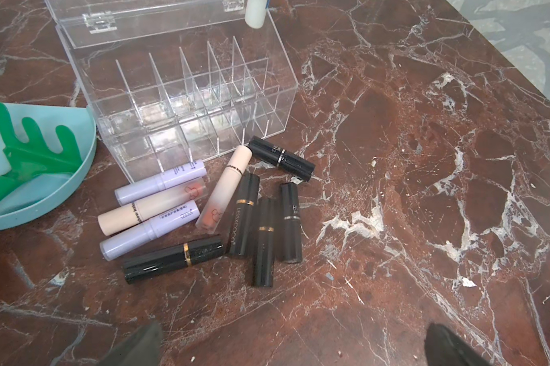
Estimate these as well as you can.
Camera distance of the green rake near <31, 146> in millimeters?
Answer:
242
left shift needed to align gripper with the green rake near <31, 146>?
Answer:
yes
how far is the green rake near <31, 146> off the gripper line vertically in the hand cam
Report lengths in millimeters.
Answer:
up: 9
